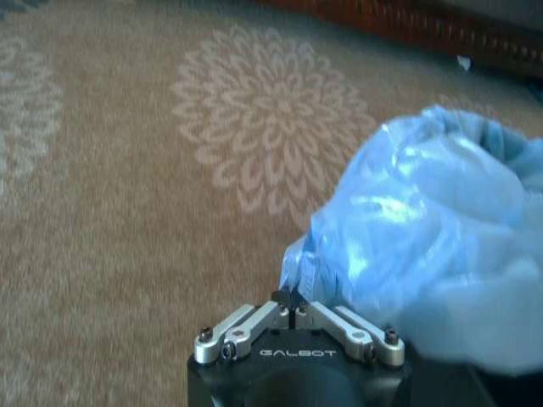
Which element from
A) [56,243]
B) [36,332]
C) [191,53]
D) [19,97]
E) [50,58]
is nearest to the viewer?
[36,332]

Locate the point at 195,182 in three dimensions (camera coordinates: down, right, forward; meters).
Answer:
(-0.028, -0.127, 0.440)

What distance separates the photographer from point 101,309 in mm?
325

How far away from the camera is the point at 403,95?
73.9cm

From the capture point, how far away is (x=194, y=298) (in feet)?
1.182

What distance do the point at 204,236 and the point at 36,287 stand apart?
19.7 centimetres

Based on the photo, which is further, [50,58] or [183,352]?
[50,58]

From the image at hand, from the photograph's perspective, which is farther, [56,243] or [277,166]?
[277,166]

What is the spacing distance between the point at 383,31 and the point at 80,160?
0.667 meters

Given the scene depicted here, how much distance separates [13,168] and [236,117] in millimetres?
334

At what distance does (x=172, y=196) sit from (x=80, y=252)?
0.128m

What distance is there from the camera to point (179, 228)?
1.305 ft

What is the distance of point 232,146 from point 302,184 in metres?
0.136

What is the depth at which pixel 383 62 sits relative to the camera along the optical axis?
793mm

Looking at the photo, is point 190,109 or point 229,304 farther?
point 190,109

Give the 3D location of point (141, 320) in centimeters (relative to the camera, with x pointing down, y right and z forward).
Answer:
(10.4, -16.2, 33.1)

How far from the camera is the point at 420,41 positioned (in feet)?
2.320

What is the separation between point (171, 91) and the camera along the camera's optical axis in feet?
1.689

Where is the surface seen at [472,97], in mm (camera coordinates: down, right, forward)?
(-250, 605, 847)

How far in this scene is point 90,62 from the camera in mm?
493

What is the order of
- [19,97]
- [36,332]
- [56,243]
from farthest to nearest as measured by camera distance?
[19,97] > [56,243] > [36,332]

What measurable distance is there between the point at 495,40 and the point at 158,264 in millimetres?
930

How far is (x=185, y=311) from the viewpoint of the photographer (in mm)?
350
